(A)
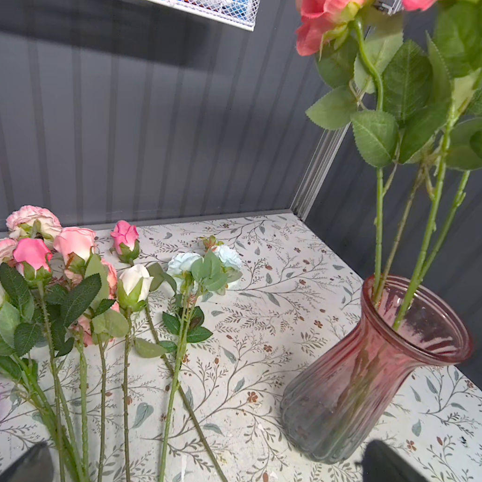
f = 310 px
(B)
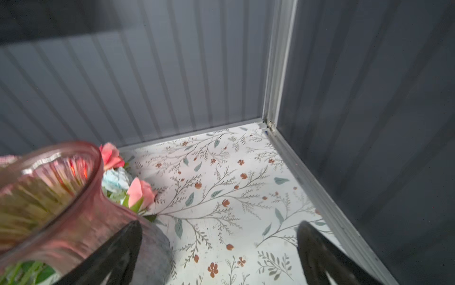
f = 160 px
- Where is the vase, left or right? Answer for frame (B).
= left
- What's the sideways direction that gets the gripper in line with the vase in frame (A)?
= right
